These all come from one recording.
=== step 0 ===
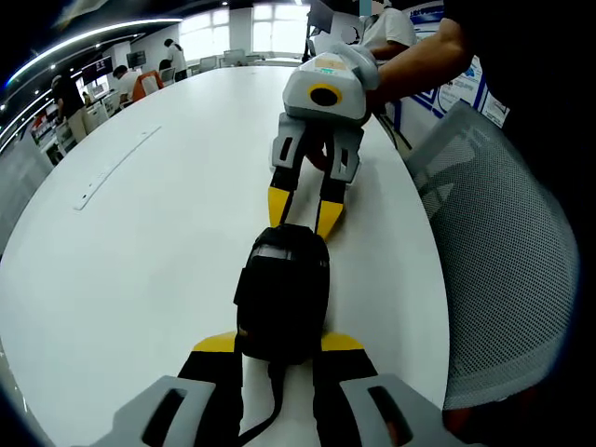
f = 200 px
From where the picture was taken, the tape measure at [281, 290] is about 0.085m away.
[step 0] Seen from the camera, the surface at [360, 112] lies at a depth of 0.143m.
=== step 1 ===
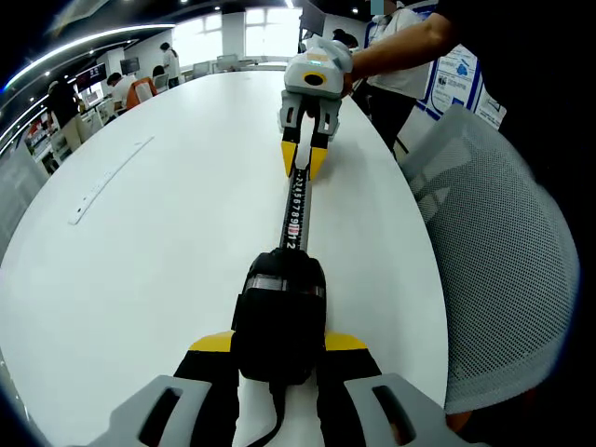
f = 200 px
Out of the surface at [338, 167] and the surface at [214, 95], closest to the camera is the surface at [338, 167].
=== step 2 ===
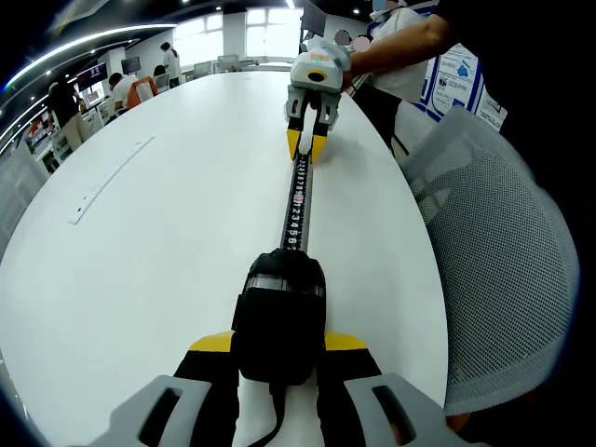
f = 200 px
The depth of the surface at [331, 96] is 0.259m.
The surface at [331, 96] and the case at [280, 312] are 0.324m apart.
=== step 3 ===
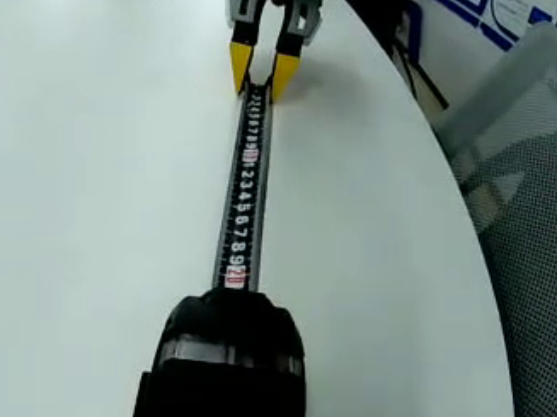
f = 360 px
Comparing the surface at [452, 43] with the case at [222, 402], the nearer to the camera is the case at [222, 402].
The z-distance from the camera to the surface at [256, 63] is 0.393m.
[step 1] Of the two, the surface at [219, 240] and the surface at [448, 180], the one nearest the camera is the surface at [219, 240].
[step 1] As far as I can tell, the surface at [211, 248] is 0.201m from the camera.
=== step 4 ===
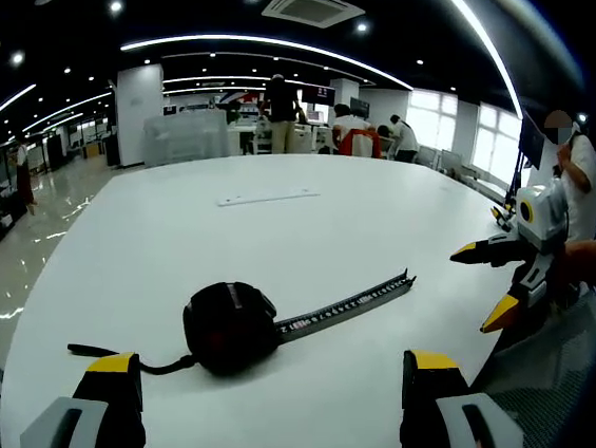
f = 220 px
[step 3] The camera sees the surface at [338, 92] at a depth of 0.382m.
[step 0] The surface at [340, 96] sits 0.130m from the camera.
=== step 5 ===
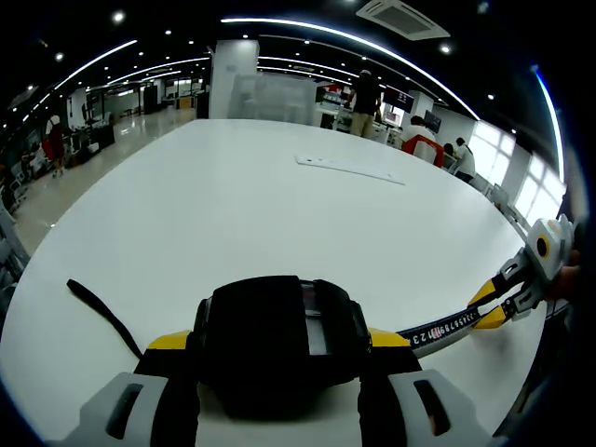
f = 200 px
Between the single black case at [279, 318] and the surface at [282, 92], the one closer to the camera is the single black case at [279, 318].
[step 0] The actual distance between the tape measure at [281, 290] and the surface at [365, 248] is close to 0.150m.
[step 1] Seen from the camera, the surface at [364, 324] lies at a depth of 0.163m.
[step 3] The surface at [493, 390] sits 0.183m from the camera.
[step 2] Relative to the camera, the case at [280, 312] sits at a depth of 0.082m.
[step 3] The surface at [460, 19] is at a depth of 1.970m.
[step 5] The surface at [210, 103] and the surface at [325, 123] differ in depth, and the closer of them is the surface at [325, 123].
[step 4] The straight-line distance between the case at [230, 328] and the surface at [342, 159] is 1.209m.
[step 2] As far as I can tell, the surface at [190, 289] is 0.172m from the camera.
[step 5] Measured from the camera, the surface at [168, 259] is 0.169m away.
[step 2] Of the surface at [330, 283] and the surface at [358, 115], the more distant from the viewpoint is the surface at [358, 115].
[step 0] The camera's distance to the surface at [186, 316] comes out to 0.150m.
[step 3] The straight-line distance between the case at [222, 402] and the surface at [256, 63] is 0.381m.
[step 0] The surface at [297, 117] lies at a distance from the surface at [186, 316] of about 0.222m.
